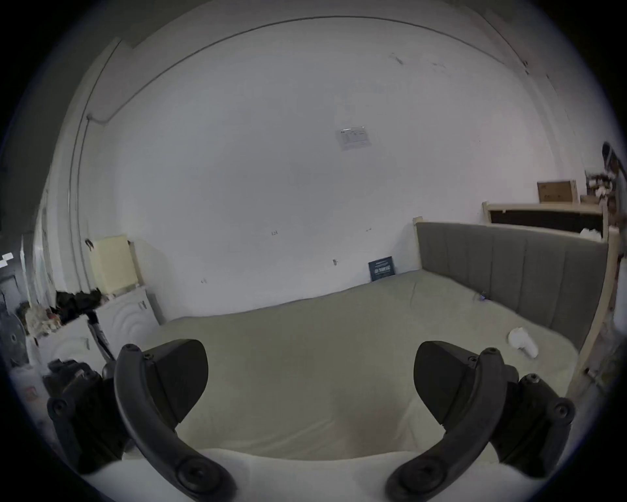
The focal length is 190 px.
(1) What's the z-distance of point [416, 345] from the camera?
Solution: Approx. 0.498 metres
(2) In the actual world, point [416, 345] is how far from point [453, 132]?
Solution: Approx. 1.679 metres
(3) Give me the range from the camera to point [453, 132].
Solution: Approx. 1.069 metres
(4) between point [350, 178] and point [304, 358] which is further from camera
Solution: Point [350, 178]
